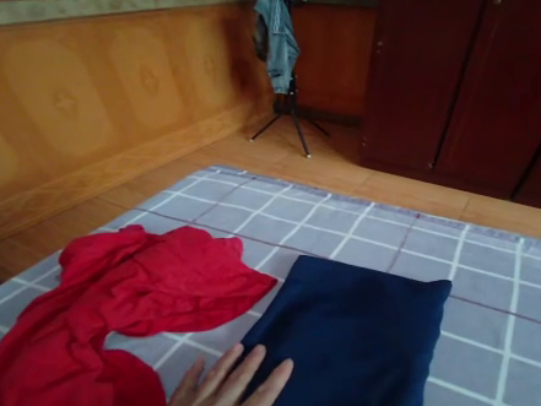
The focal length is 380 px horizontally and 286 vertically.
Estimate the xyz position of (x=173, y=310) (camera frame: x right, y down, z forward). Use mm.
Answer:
(-99, 151, 430)

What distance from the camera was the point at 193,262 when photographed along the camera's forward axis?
1.482ft

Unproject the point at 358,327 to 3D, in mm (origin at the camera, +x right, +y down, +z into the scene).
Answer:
(88, 164, 374)

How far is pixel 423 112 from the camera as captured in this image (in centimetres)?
149.8

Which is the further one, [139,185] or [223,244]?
[139,185]

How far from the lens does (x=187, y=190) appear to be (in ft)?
2.141

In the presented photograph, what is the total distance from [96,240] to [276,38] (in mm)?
1471

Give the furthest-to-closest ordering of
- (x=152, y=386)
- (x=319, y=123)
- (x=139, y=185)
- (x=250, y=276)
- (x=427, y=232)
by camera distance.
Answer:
1. (x=319, y=123)
2. (x=139, y=185)
3. (x=427, y=232)
4. (x=250, y=276)
5. (x=152, y=386)

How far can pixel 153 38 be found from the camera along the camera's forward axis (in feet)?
5.386

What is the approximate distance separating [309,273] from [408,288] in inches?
4.62

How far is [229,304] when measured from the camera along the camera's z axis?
1.453ft

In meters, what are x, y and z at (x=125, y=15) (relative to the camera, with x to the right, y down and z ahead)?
(-0.535, -0.938, 1.517)

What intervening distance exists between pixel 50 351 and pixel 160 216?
0.870 ft

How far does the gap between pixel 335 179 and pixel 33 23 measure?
52.75 inches

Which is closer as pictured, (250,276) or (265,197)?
(250,276)

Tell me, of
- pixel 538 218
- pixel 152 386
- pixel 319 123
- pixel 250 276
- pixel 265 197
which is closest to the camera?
pixel 152 386

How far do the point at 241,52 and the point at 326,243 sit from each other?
1.850 meters

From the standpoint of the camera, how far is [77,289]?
1.397 feet

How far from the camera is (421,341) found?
351mm

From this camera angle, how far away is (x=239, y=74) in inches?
80.97

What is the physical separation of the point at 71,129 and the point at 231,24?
3.295 feet

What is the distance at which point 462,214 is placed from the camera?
1.526 m

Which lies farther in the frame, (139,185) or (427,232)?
(139,185)
